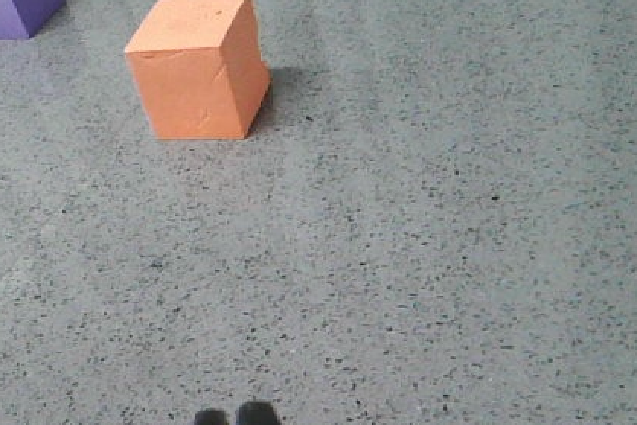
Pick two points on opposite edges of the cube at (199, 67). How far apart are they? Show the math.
Actual size ≈ 7.8 cm
Edge pixels: (133, 74), (261, 62)
Apparent size = √((261 − 133)² + (74 − 62)²) = 129 px
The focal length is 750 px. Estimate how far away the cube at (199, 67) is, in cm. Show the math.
Depth = focal length × actual size / apparent size = 750 × 7.8 / 129 = 45.3 cm
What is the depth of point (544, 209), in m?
0.35
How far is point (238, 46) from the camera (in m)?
0.43
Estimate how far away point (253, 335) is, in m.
0.34
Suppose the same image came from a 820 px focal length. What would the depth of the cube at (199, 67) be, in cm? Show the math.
Depth = focal length × actual size / apparent size = 820 × 7.8 / 129 = 49.6 cm
